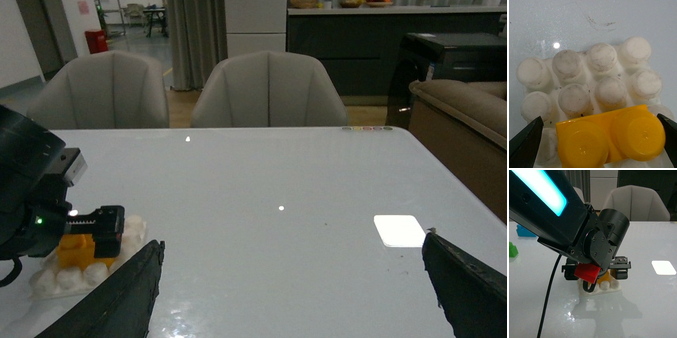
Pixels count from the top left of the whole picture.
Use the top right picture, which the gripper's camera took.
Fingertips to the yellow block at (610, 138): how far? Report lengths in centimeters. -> approx. 2.1 centimetres
